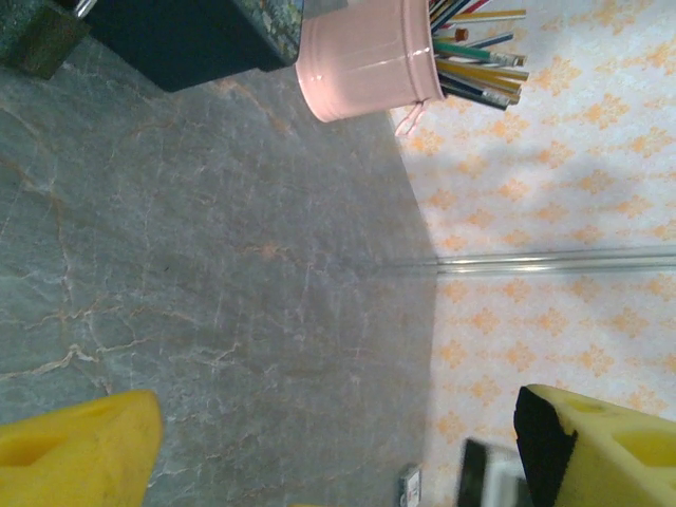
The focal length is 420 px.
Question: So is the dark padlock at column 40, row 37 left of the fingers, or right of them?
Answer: left

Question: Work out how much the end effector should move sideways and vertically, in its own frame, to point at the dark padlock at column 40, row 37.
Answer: left 10.3 centimetres; up 7.7 centimetres

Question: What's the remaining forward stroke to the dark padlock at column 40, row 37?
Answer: approximately 9.0 centimetres

